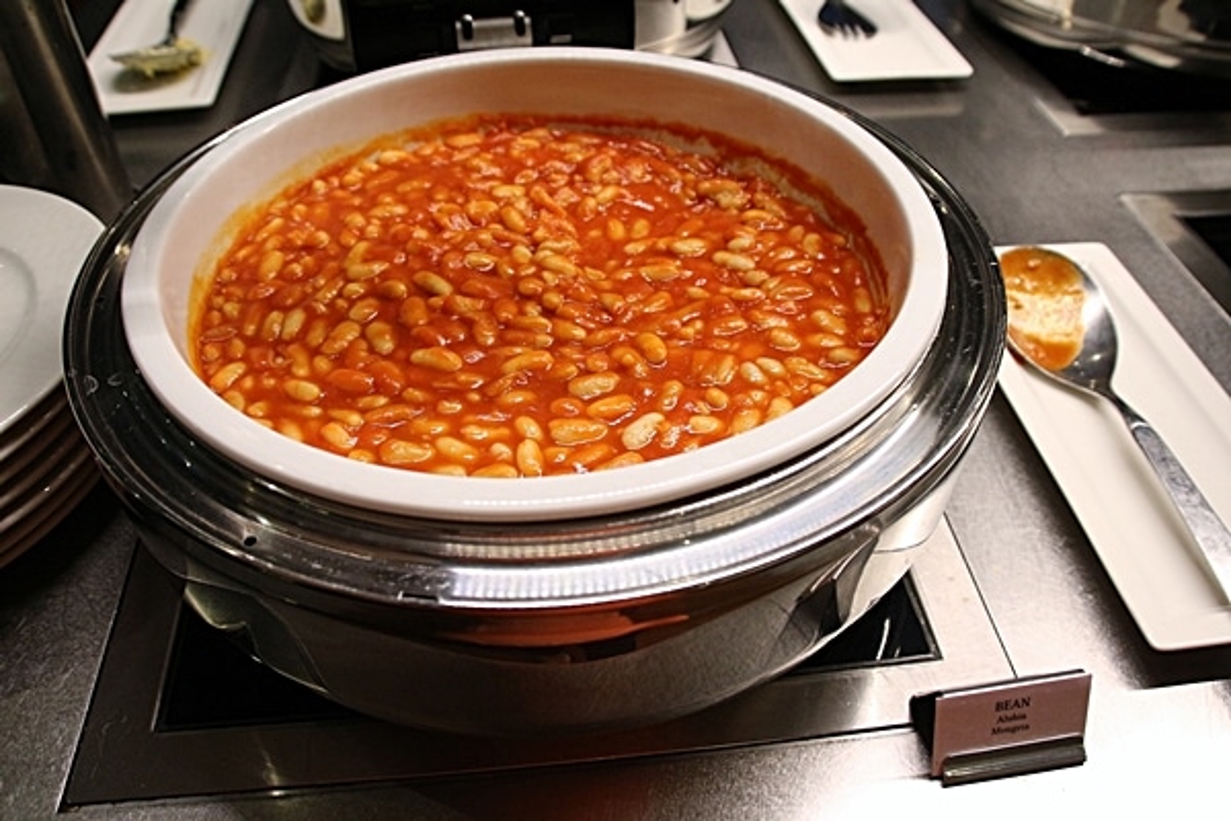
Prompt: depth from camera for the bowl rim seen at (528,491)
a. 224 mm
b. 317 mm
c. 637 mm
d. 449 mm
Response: c

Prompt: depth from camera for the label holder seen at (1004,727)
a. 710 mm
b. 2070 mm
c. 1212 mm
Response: a

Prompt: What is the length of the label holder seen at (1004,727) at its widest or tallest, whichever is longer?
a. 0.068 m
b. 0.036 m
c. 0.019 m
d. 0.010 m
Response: a

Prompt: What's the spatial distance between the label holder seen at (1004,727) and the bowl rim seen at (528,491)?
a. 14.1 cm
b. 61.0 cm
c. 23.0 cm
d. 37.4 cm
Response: c

